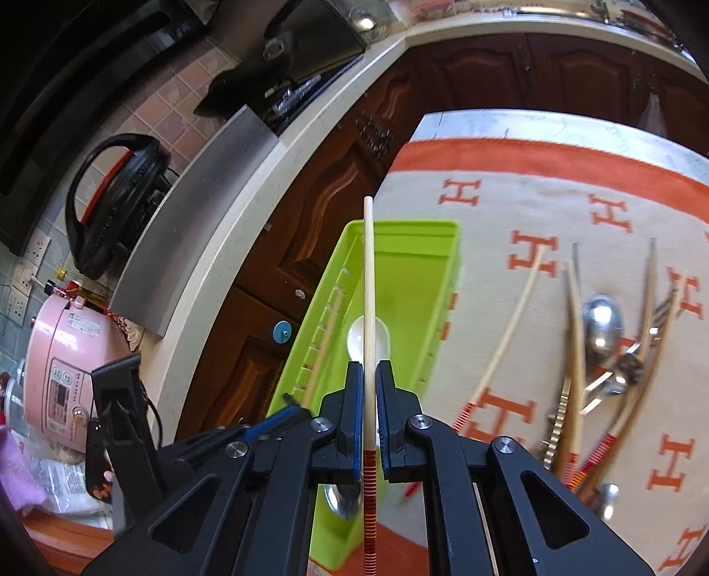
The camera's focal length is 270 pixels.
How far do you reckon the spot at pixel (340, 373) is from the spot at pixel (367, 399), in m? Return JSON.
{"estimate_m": 0.140}

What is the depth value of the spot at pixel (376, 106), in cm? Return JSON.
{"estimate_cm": 49.4}

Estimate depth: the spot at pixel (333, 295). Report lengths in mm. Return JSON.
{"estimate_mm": 264}

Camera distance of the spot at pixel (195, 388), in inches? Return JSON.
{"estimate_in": 11.8}

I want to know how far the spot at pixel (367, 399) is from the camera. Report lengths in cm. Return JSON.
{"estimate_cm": 11.8}

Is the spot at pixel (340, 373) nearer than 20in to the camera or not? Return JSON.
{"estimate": true}

